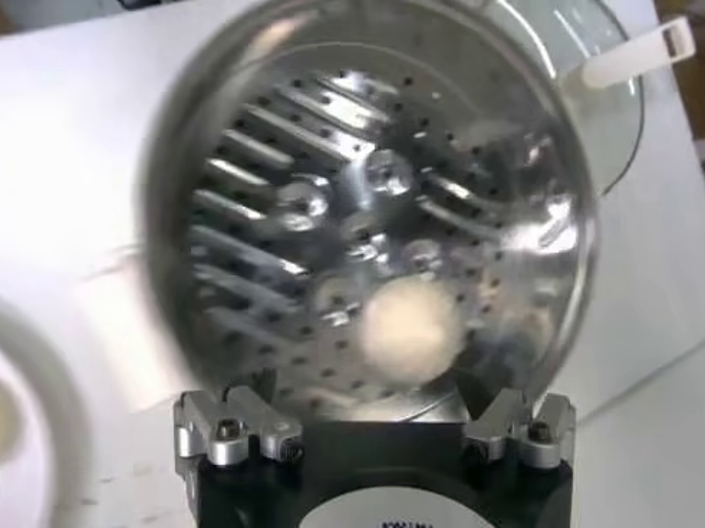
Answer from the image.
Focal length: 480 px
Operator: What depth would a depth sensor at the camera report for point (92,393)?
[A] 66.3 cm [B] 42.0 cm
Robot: B
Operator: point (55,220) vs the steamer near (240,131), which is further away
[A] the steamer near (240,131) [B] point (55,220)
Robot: B
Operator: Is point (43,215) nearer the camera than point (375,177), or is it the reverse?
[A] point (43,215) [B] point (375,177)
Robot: B
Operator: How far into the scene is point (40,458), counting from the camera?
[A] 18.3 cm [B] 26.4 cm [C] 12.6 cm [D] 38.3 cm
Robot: D
